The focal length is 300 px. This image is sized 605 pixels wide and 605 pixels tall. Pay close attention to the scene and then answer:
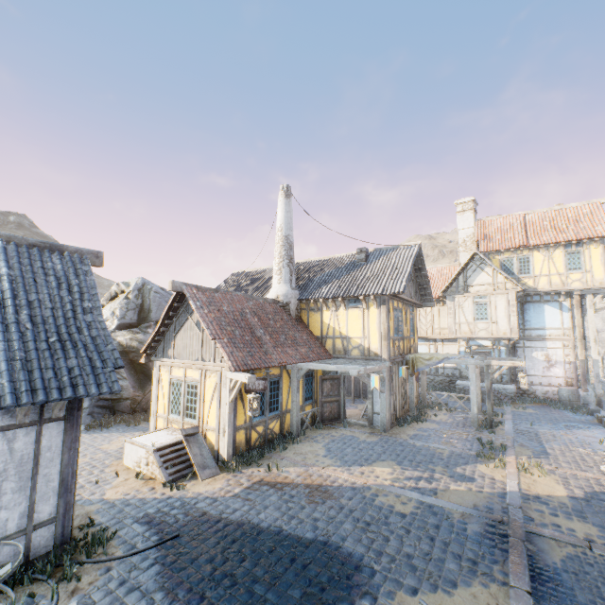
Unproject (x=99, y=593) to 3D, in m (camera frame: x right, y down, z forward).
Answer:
(-3.17, 4.55, 4.73)

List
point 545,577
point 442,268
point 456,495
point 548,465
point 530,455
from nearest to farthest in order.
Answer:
point 545,577
point 456,495
point 548,465
point 530,455
point 442,268

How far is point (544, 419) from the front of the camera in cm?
1505

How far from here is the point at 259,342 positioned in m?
11.6

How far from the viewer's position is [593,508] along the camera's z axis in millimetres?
7223

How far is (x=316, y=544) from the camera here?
5.89 metres

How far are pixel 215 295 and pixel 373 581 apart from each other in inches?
371

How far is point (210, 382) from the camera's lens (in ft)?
32.8

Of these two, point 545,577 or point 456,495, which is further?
point 456,495

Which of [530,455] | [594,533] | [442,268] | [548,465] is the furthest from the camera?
[442,268]

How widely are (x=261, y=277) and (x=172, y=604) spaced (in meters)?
16.8

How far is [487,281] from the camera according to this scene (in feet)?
68.0

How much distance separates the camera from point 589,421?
14781mm

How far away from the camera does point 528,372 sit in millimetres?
19656

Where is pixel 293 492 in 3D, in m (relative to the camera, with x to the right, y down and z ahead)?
(-0.23, 4.91, 7.80)

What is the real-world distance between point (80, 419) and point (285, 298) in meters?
10.2

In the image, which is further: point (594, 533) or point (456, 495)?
point (456, 495)

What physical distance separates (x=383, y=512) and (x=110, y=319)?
15417mm

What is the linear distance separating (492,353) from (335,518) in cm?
1788

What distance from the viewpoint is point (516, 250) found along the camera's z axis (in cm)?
2017

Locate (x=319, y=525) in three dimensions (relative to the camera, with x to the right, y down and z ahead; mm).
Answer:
(355, 4772, 6484)

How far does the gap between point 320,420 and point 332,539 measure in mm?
7607

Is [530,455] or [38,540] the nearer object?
[38,540]
